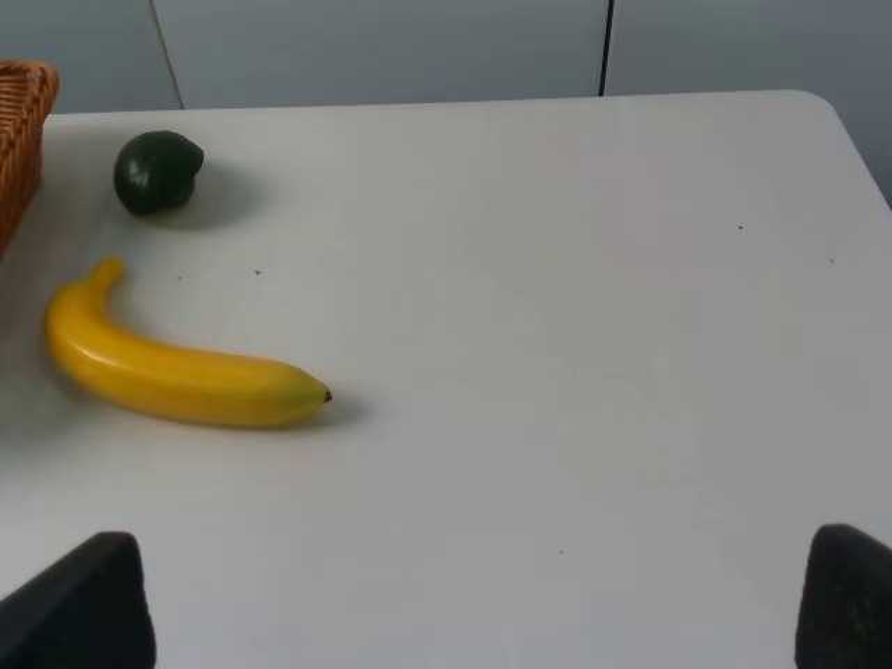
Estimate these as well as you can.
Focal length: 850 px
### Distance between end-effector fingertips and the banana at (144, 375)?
35.9 centimetres.

